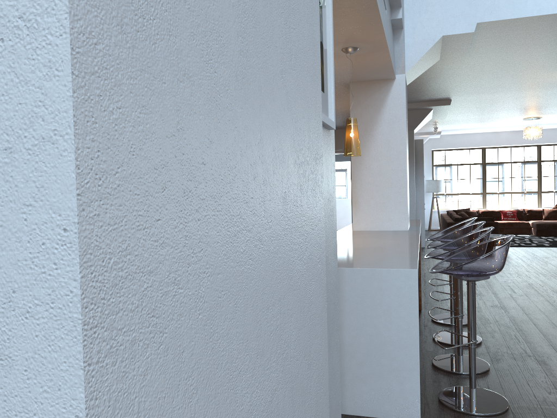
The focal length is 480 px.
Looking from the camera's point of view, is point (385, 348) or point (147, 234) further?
point (385, 348)

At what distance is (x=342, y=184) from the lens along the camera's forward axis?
32.2 meters

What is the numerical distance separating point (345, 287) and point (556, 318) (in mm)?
3094

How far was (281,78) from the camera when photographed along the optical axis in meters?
0.57

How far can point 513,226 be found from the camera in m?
13.1

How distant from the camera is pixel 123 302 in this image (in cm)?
26

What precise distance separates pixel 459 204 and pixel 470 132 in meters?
2.32

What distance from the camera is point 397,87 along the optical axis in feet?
17.0

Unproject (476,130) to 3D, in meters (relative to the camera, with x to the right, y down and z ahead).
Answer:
(5.88, -2.32, 14.35)

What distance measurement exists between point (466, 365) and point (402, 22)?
317cm

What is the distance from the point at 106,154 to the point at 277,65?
346 mm

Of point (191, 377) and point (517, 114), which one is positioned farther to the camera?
point (517, 114)

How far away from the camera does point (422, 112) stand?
9.77m

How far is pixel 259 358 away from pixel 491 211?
583 inches

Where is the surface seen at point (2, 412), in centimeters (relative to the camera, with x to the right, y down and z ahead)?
(-14, 10, 25)

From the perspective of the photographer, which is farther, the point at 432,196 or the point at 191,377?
the point at 432,196

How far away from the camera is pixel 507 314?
494 centimetres

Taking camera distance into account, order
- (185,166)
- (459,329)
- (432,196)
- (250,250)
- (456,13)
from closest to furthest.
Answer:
1. (185,166)
2. (250,250)
3. (459,329)
4. (456,13)
5. (432,196)

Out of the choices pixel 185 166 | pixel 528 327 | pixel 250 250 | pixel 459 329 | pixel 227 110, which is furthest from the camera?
pixel 528 327

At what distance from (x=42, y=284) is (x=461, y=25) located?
551 cm

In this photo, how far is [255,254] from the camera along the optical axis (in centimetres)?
47

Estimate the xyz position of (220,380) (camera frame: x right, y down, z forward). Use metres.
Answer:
(-0.05, 0.14, 0.39)

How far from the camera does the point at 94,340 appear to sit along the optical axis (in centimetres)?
24
